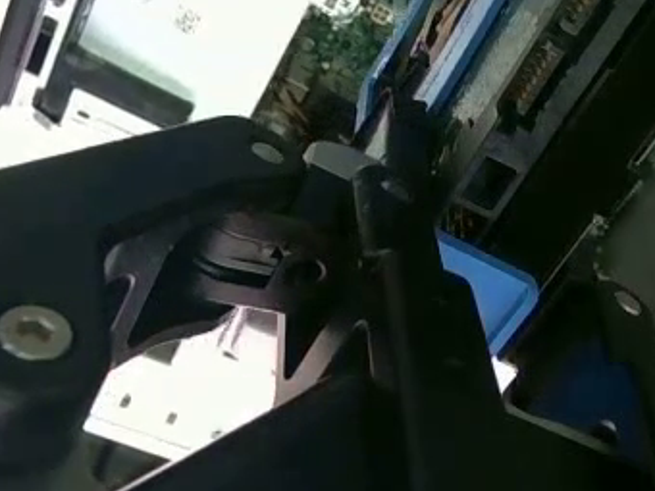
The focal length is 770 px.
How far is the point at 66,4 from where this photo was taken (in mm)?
309

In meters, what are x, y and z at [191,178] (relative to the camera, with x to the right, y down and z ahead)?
(-0.017, -0.009, 0.099)

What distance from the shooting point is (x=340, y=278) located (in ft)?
0.374

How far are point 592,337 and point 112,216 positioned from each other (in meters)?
0.070

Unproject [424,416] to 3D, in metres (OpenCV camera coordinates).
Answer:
(0.009, 0.017, 0.074)

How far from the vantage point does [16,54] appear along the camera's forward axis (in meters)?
0.320

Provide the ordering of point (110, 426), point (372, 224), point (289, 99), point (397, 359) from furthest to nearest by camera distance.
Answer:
point (110, 426)
point (289, 99)
point (372, 224)
point (397, 359)

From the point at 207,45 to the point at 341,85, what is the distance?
163mm

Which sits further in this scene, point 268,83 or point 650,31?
point 268,83

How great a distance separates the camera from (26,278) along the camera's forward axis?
7.6 cm

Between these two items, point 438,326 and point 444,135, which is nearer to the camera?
point 438,326

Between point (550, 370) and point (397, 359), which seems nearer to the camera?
point (397, 359)

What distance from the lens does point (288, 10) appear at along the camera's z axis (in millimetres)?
312

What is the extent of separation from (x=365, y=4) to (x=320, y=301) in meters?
0.363

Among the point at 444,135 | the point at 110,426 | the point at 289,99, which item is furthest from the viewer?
the point at 110,426

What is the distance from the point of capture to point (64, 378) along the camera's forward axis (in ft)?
0.226

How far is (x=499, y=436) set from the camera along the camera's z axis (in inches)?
2.98

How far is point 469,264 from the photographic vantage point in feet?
0.375

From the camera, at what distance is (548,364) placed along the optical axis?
121 millimetres

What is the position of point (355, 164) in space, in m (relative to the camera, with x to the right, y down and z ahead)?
(0.005, -0.013, 0.126)

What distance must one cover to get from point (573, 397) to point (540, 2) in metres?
0.061
